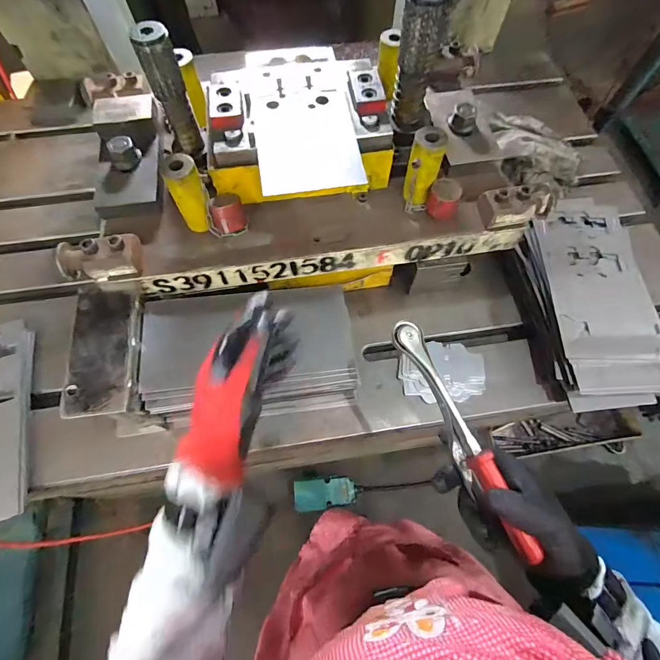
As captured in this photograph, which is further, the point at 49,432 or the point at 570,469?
the point at 570,469

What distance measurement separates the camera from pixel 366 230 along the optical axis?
1.697ft

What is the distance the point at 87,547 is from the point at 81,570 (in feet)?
0.238

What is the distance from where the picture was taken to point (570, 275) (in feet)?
1.859

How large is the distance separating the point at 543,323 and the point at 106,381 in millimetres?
586

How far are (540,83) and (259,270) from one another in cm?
81.8

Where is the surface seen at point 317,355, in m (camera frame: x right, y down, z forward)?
(-0.015, 0.033, 0.505)

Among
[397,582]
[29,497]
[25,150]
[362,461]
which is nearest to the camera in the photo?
[397,582]

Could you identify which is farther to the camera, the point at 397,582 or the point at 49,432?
the point at 49,432

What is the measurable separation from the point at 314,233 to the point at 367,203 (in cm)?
8.7

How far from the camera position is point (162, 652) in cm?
29.1

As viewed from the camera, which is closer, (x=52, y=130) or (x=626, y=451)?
(x=52, y=130)

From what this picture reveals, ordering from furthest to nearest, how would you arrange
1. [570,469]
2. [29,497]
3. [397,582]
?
[570,469] > [29,497] > [397,582]

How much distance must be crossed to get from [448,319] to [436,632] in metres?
0.461

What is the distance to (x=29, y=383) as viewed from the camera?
0.569 m

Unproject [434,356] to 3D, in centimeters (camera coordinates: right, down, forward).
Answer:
(15.4, 3.8, 56.5)

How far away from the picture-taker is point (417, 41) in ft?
1.403

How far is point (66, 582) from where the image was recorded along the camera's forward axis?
1.240m

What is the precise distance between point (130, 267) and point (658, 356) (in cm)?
70.5

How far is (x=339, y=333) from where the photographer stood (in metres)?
0.510

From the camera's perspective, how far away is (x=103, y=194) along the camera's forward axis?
0.508 m

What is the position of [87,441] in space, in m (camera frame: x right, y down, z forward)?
(-0.375, 0.172, 0.606)

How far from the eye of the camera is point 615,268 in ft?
1.865
